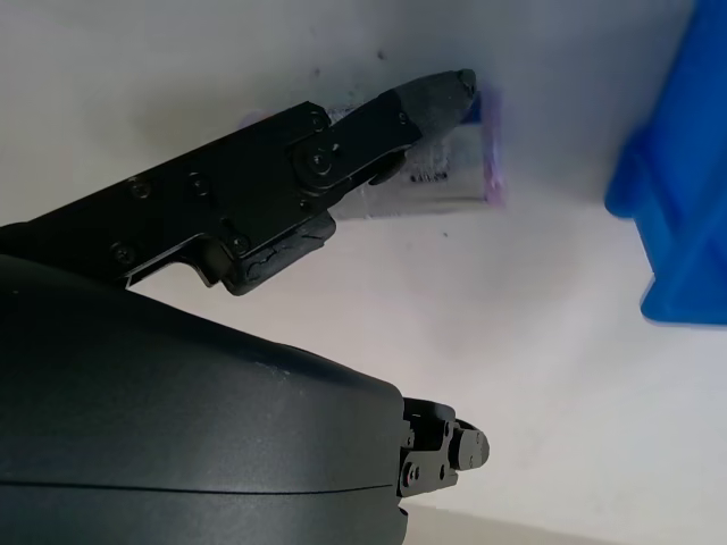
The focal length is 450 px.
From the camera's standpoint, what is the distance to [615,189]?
20.7 centimetres

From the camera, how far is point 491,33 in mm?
176

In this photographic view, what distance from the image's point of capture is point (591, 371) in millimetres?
298

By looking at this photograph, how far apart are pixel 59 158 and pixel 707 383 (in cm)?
40.9

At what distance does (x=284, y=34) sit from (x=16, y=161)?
6.78 inches

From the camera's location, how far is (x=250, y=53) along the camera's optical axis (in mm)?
192

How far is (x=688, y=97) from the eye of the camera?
0.532ft

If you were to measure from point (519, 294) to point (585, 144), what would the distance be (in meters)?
0.095

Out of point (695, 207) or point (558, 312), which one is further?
point (558, 312)

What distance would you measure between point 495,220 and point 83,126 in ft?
0.705

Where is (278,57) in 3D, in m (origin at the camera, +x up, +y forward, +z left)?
(0.093, 0.192, 0.041)

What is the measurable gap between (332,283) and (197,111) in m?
0.121

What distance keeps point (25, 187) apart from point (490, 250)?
0.266 meters

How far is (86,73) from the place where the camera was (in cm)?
20.5

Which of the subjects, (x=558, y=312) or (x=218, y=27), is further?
(x=558, y=312)

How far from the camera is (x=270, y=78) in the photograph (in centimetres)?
19.8

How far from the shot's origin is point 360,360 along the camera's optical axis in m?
0.323

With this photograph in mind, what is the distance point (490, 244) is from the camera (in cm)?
24.4

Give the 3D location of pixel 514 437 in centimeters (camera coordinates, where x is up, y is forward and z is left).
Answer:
(-13.5, 36.5, -11.6)

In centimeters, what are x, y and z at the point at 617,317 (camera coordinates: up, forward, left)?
(-2.6, 26.3, -14.5)

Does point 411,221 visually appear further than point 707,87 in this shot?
Yes
